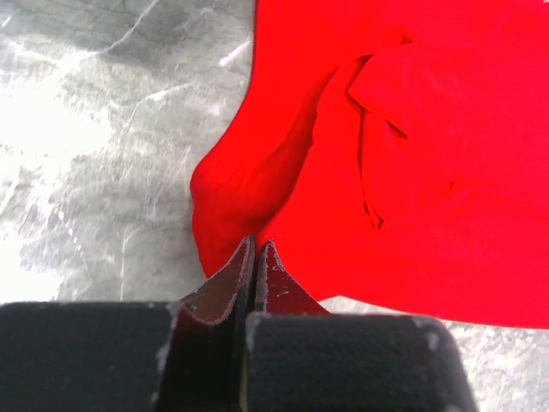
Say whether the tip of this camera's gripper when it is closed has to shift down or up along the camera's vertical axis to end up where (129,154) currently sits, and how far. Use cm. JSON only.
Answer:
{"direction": "up", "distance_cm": 4.5}

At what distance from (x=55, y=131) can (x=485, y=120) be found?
26.3cm

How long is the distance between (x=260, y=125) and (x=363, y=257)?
0.349ft

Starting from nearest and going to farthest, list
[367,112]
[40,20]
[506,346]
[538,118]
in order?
[40,20]
[367,112]
[538,118]
[506,346]

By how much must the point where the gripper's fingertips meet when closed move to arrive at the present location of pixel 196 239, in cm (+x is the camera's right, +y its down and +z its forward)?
(-3.7, 0.0, 3.9)

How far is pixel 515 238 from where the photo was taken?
258mm

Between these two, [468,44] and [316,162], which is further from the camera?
[468,44]

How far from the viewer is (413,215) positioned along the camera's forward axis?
0.734ft

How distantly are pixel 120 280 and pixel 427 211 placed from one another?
0.20 meters

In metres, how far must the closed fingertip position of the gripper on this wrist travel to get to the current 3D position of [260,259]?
0.03

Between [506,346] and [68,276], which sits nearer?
[68,276]

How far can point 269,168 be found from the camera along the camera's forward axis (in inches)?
7.49

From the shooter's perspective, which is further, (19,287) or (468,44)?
(468,44)

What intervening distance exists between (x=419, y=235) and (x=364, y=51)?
12.8 cm

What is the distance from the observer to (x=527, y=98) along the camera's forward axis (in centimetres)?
24.1

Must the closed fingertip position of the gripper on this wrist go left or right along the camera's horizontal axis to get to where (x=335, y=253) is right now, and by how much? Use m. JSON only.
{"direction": "right", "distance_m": 0.045}

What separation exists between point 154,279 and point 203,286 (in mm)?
102

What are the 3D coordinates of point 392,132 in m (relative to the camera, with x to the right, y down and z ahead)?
(0.078, -0.050, 0.220)

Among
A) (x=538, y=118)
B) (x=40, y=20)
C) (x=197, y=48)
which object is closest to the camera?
(x=40, y=20)

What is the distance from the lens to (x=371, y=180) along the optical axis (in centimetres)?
21.1

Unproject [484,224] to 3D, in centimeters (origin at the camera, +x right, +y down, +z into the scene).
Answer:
(15.7, 1.2, 24.8)

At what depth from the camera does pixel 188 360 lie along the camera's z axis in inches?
1.69

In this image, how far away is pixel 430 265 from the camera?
236mm

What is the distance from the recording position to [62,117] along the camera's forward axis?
155 millimetres

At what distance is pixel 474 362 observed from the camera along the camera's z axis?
0.34 metres

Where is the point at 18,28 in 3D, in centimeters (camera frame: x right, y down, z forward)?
(-11.1, -7.8, 14.5)

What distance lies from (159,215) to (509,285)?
27.0 centimetres
